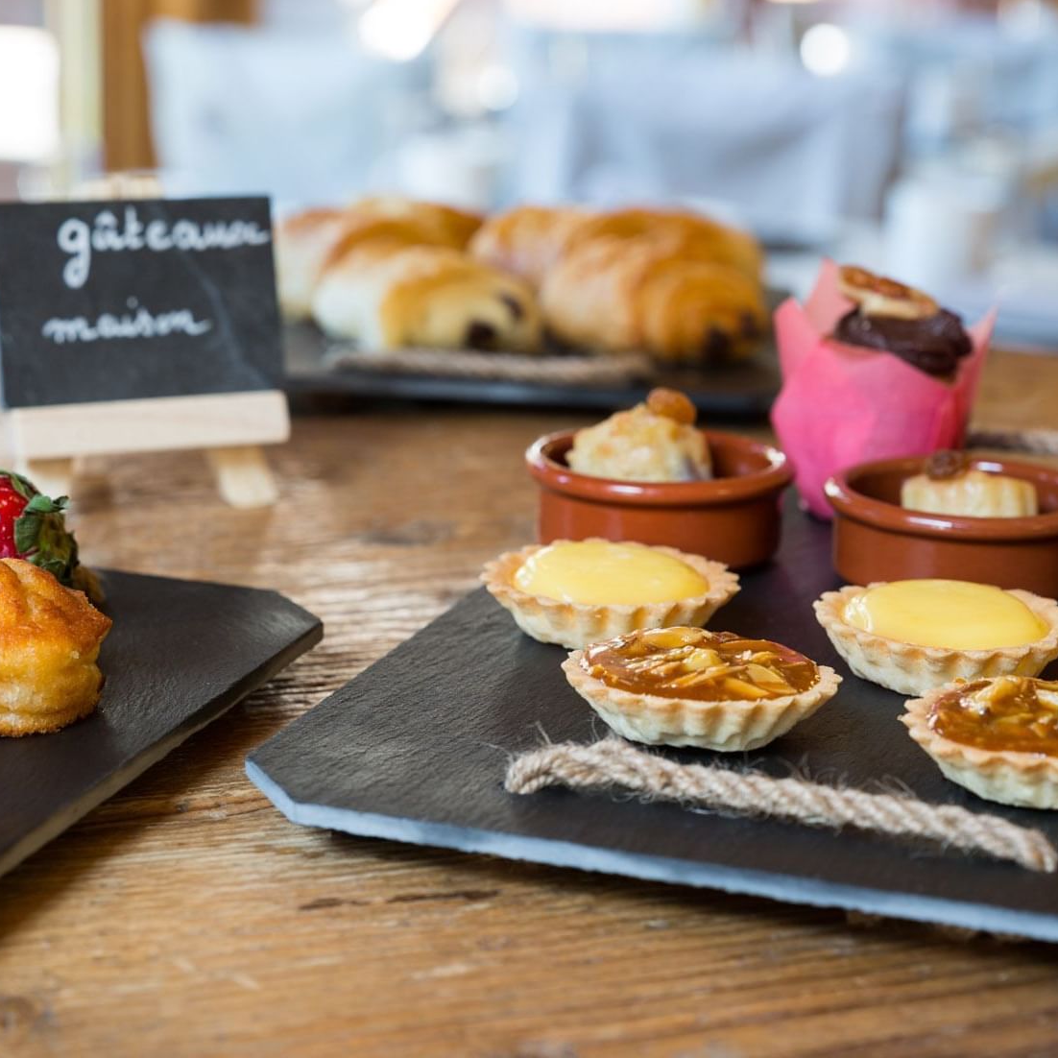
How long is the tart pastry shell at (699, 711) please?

It's 5.0 cm long.

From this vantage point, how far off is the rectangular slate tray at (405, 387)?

Maybe 90.7 cm.

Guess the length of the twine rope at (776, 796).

10.5 cm end to end.

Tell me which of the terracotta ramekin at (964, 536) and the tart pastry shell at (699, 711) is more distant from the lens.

The terracotta ramekin is the farther one.

